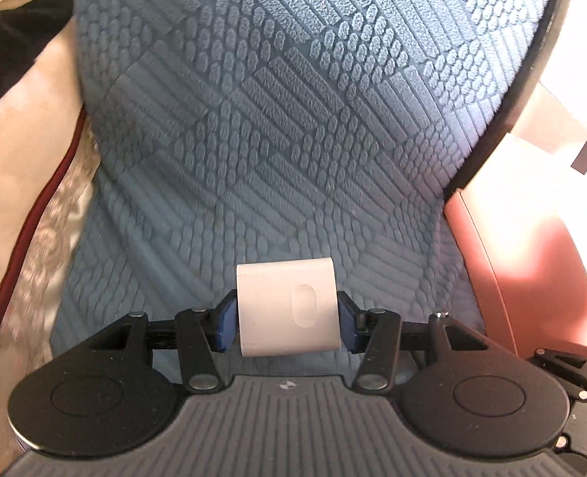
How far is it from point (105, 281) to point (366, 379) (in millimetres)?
186

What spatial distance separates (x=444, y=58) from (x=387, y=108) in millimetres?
65

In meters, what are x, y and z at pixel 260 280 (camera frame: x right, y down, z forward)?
(-0.015, 0.019, 0.131)

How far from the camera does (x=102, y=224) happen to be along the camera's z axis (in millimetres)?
191

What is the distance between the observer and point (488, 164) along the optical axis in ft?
0.73

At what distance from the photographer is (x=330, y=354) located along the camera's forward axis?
180 millimetres

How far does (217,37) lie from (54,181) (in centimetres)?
14.6

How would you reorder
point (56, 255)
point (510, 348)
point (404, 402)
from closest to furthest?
1. point (404, 402)
2. point (56, 255)
3. point (510, 348)

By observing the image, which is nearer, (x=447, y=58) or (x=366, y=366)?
(x=366, y=366)

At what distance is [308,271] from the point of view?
13.3cm

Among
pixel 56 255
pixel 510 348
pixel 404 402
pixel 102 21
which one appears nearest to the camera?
pixel 404 402

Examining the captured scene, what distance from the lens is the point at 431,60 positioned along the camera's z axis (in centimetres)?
16.6

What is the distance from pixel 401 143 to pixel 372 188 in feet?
0.16

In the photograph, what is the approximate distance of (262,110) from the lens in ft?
0.61

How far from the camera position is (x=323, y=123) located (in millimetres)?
200

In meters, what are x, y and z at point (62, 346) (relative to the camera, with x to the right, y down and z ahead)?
(-0.158, 0.076, 0.137)

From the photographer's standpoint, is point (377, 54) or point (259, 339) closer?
point (259, 339)

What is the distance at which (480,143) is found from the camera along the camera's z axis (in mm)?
228

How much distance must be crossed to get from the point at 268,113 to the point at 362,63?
77mm

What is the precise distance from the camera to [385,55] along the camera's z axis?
0.16m

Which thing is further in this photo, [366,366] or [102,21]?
[102,21]

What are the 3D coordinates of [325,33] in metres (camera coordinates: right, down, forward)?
(0.021, -0.132, 0.149)

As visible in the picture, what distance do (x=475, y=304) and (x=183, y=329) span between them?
25.6cm
